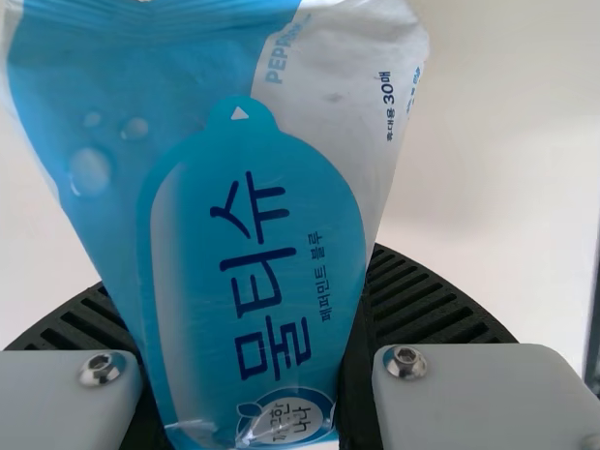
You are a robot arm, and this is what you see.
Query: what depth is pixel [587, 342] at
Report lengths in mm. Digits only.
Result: 199
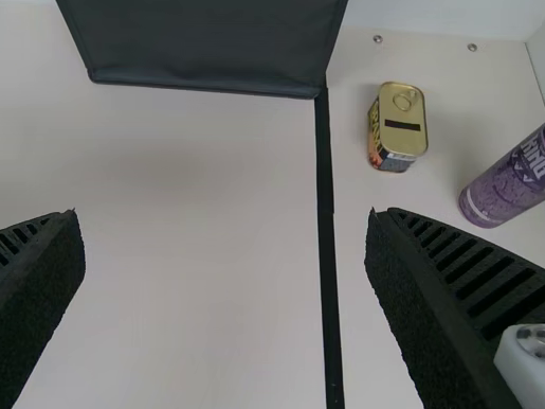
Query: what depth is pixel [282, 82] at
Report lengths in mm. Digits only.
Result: 523
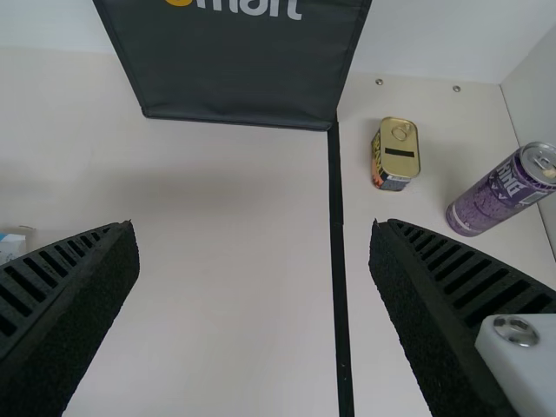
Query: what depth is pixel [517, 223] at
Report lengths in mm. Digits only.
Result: 499
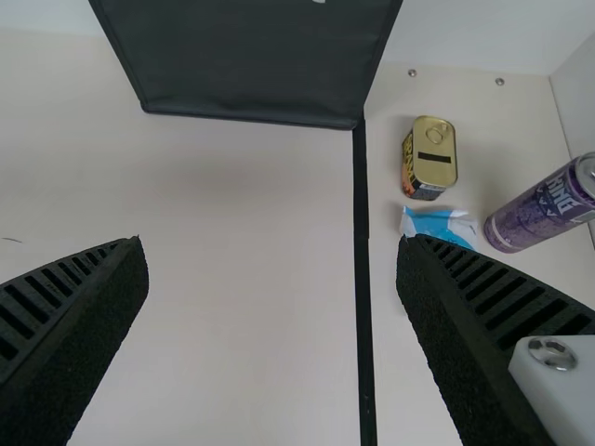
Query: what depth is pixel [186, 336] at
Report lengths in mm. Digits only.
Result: 394
